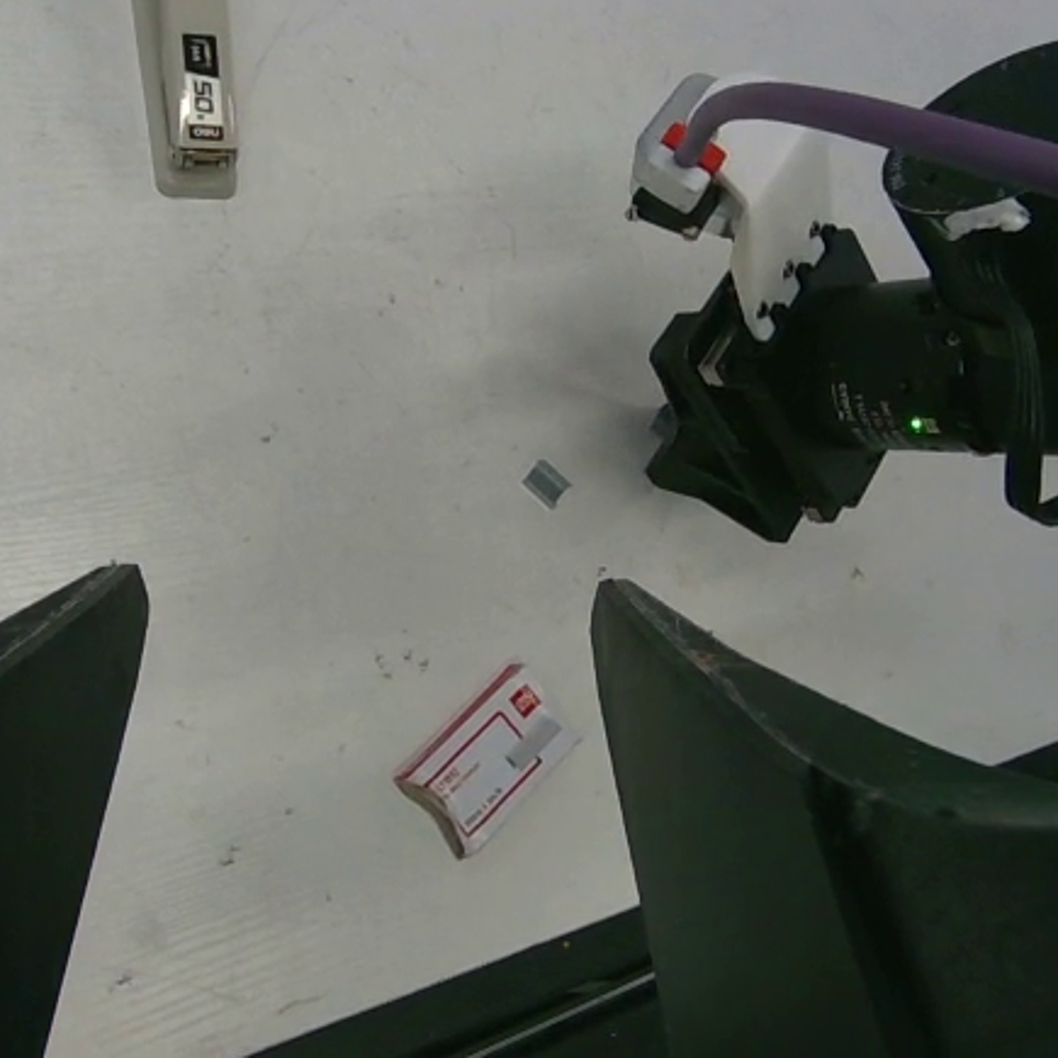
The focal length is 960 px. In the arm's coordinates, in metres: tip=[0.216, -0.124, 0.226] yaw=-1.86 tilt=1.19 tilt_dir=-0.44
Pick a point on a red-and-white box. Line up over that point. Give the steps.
Red-and-white box: at (480, 767)
Where the gripper would land: (178, 681)
Gap right in the picture ≈ 0.114 m
Gap up in the picture ≈ -0.029 m
Picture right, in the arm's axes = (cos(yaw), sin(yaw)) = (cos(-1.86), sin(-1.86)) = (-0.285, -0.958)
Picture up, in the arm's axes = (-sin(yaw), cos(yaw)) = (0.958, -0.285)
Move = gap right · picture right + gap up · picture up = 0.114 · (-0.285, -0.958) + (-0.029) · (0.958, -0.285) = (-0.060, -0.101) m
Target = tip + move = (0.216, -0.124) + (-0.060, -0.101) = (0.156, -0.225) m
Distance to move = √((-0.060)² + (-0.101)²) = 0.117 m
Lined up already (within 0.02 m)? 0.117 ≥ 0.02, so no
